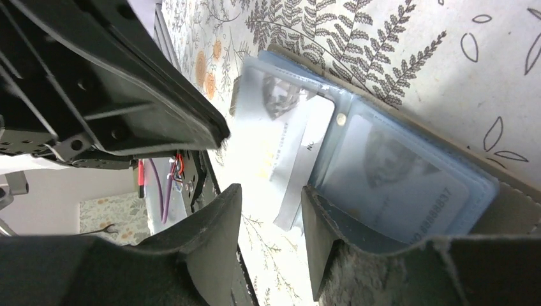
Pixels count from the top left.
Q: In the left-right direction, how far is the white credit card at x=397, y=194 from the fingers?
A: 47 millimetres to the right
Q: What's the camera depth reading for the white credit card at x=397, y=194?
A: 102 millimetres
